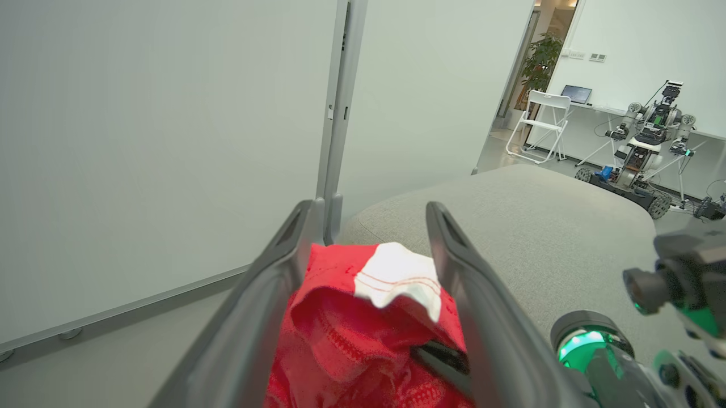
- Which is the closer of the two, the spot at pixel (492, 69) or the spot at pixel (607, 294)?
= spot at pixel (607, 294)
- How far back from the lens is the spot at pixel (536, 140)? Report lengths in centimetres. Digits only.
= 366.8
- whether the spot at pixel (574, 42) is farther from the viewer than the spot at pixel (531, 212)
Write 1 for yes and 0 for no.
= 1
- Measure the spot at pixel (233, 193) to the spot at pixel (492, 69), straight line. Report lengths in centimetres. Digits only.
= 112.2
